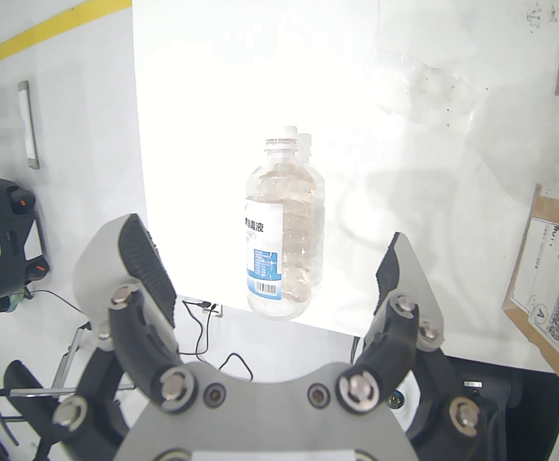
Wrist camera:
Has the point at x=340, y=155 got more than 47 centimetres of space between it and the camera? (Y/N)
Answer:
N
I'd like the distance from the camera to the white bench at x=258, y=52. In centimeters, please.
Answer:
Roughly 23.6 centimetres.
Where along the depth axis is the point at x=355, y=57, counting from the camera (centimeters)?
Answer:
Its depth is about 21.3 centimetres.
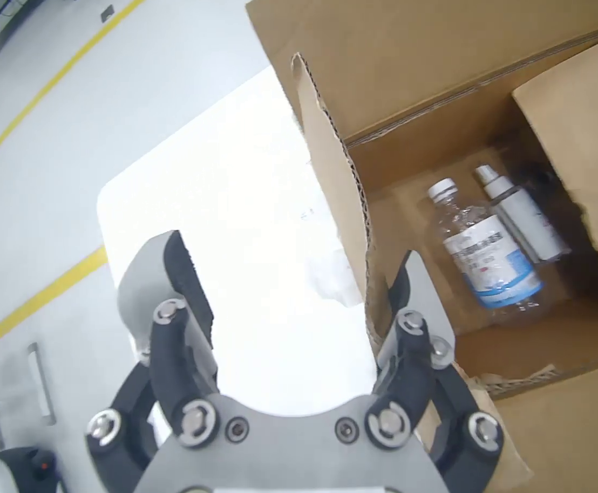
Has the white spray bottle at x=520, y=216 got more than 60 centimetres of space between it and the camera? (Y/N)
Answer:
N
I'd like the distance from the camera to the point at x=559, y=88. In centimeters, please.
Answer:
Roughly 20.2 centimetres.
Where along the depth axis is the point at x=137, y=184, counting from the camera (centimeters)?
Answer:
Its depth is about 51.2 centimetres.
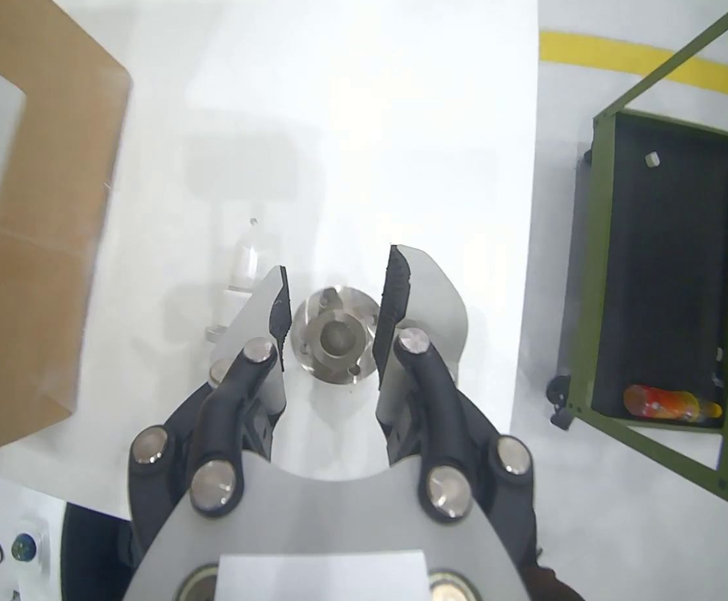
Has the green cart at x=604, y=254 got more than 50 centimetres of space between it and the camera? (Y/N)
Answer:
Y
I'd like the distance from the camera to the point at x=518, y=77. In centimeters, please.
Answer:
Roughly 18.5 centimetres.
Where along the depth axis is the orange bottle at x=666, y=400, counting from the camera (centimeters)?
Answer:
Its depth is about 65.4 centimetres.
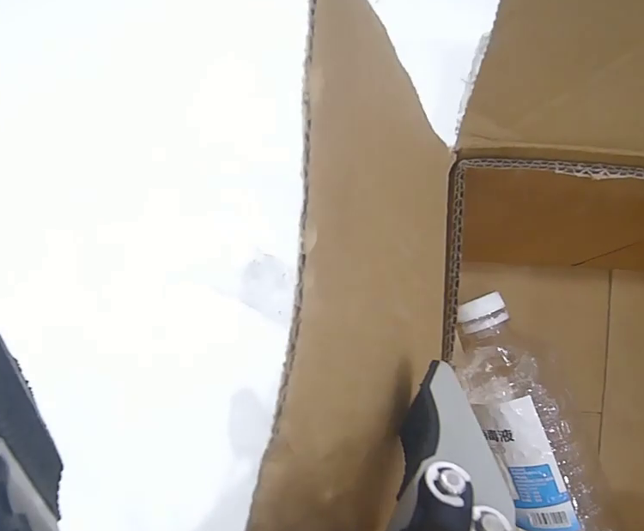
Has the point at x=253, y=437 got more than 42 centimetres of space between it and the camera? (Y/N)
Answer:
N
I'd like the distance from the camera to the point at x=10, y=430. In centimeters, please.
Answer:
Roughly 7.5 centimetres.
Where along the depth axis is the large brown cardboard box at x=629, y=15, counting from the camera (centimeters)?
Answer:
Its depth is about 17.3 centimetres.
